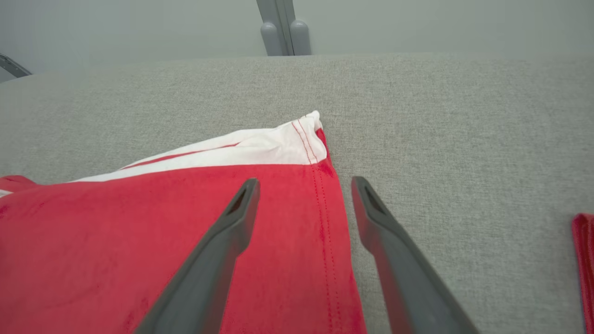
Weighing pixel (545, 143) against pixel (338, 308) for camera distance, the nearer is pixel (338, 308).
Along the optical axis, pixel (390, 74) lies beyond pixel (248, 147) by 4.5 cm.
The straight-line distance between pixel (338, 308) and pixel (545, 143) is 20.1 cm.
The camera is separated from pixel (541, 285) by 12.9 cm.
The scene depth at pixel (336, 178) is 17.0 cm.
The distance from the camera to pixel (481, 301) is 13.1 cm.
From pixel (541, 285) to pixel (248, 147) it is 21.1 cm.
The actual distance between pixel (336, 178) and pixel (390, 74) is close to 13.0 cm.
